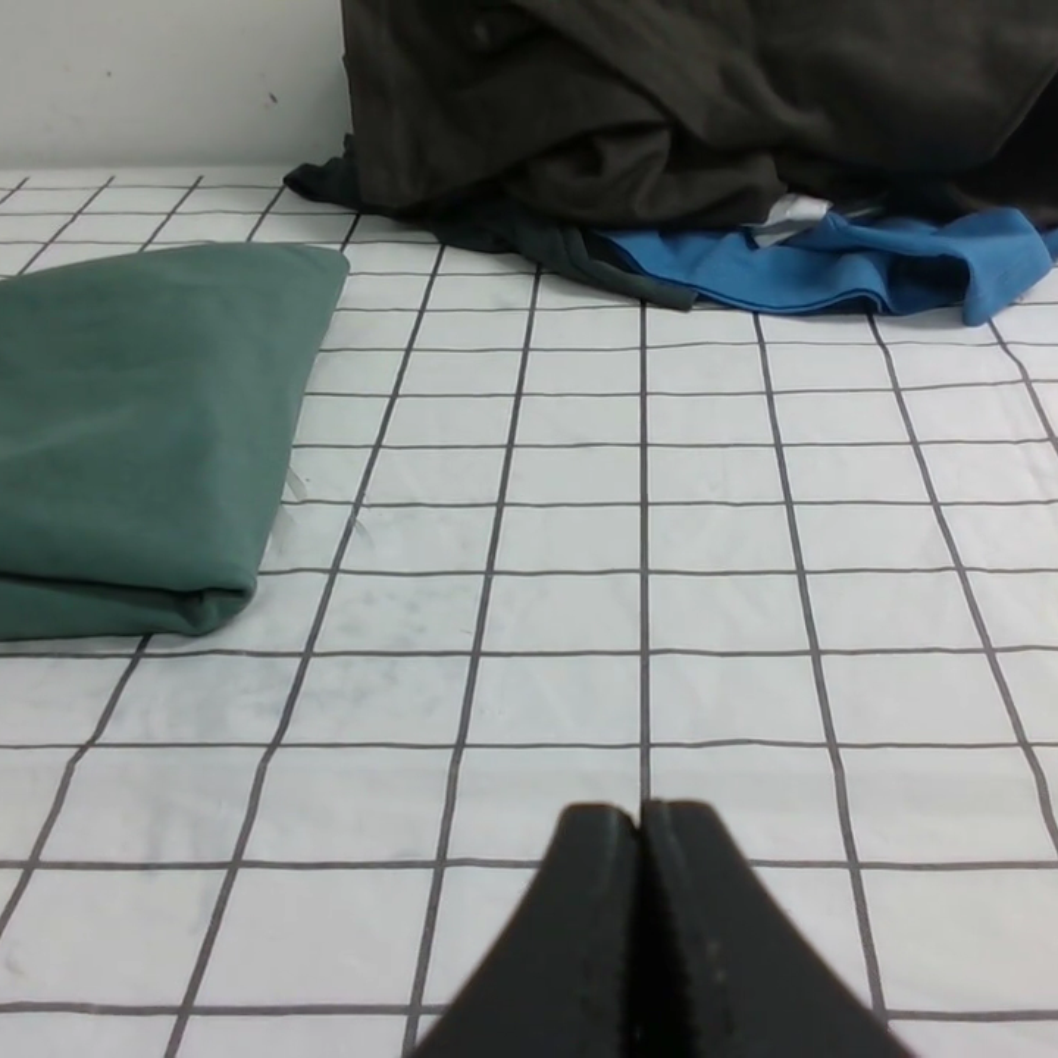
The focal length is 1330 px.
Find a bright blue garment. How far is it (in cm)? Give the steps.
Location: (910, 266)
Opposite edges: (649, 275), (1052, 265)
Size in pixels = sqrt((1052 - 649)**2 + (275 - 265)**2) = 403 px
Physical size ~ 17.0 cm
Distance from the camera = focal length * physical size / size in pixels = 1330 * 17.0 / 403 = 56.1 cm
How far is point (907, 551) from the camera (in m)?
0.418
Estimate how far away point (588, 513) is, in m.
0.436
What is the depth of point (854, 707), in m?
0.357
